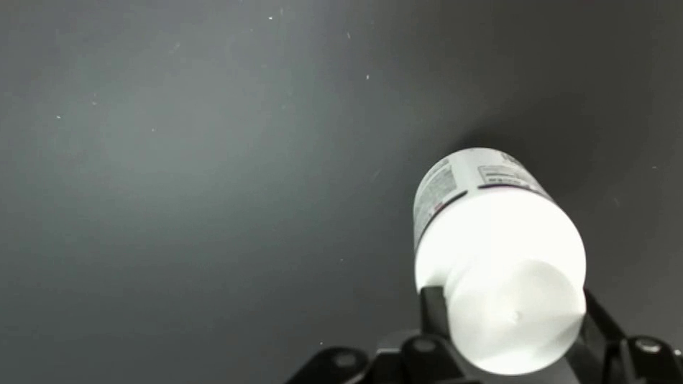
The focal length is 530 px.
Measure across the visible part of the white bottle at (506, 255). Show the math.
Real size ~ 4.7 cm
Opposite edges: (445, 296), (566, 215)
Size in the image = sqrt((566 - 445)**2 + (296 - 215)**2) = 146 px
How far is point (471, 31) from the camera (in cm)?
25.1
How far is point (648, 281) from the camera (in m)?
0.312
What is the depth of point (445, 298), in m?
0.154
